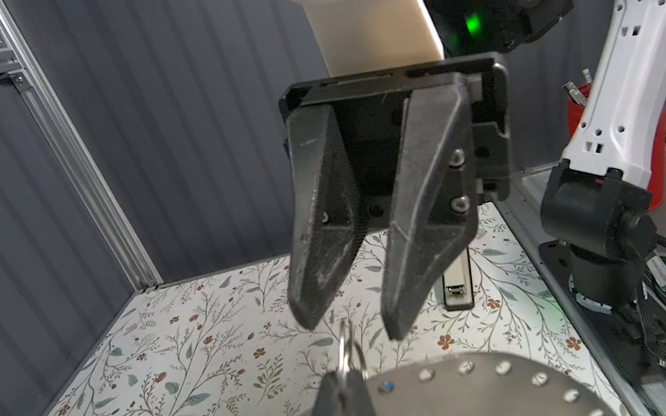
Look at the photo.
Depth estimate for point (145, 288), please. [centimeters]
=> 84.4
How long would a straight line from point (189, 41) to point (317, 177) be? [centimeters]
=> 59.9
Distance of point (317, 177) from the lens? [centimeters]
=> 14.2
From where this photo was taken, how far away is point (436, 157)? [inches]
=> 5.1
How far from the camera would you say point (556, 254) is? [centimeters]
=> 49.5
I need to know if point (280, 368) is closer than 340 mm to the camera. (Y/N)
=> N
